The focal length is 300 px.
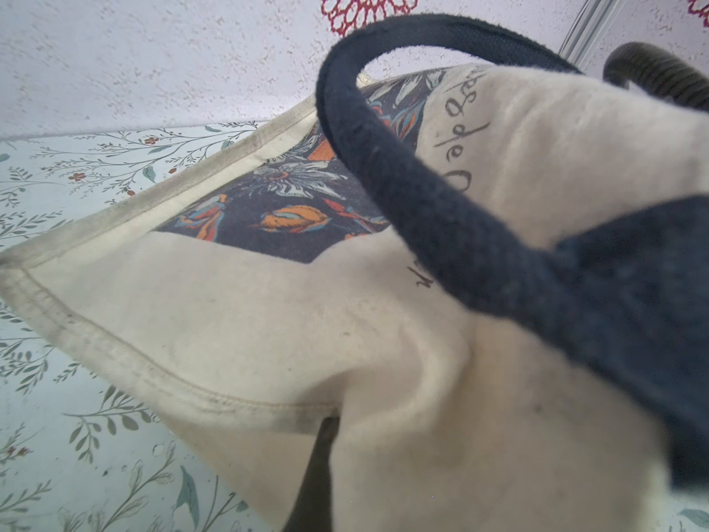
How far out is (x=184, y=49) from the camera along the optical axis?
38.8cm

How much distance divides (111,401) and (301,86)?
0.448 metres

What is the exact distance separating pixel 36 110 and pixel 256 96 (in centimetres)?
27.3

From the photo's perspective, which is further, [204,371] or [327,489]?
[204,371]

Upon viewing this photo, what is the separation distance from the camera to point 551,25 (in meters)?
0.536

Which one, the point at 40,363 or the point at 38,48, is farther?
the point at 38,48

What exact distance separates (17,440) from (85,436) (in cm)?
3.9

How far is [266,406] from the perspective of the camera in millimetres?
88

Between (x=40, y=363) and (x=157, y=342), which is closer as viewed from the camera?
(x=157, y=342)

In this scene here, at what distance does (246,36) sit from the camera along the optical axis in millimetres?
401

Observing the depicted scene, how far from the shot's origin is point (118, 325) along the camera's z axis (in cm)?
10.9

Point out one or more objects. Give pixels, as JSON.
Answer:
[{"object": "navy handle", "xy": [410, 184]}]

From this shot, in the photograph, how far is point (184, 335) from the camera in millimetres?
98

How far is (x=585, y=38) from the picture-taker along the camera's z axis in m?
0.578

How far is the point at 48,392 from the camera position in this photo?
206mm

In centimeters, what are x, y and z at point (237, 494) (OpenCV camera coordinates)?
(-7.0, 12.9, 18.1)

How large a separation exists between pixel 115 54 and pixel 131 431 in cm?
41.5

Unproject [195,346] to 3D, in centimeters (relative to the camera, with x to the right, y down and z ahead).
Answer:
(-5.1, 2.4, 9.5)
